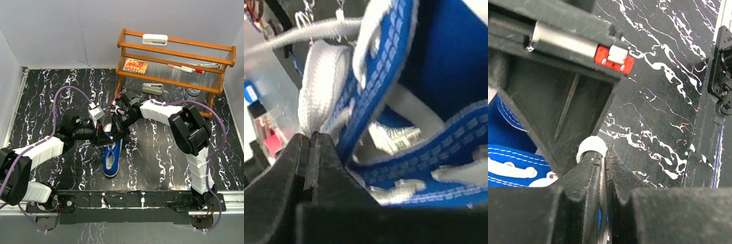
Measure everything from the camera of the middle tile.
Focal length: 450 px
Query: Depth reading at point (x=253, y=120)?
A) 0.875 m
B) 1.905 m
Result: A
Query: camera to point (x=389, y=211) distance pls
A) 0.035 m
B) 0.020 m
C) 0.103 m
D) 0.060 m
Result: A
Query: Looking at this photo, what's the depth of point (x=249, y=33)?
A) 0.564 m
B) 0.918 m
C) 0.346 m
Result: A
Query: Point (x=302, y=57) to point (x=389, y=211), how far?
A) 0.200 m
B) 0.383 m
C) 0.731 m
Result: B
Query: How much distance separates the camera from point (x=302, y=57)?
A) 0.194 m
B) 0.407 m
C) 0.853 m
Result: B
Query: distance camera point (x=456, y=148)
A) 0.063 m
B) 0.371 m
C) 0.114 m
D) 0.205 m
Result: C
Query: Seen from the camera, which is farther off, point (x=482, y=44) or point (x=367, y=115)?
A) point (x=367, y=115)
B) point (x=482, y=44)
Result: A
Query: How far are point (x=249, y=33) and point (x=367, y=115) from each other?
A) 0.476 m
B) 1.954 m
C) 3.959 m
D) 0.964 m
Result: A
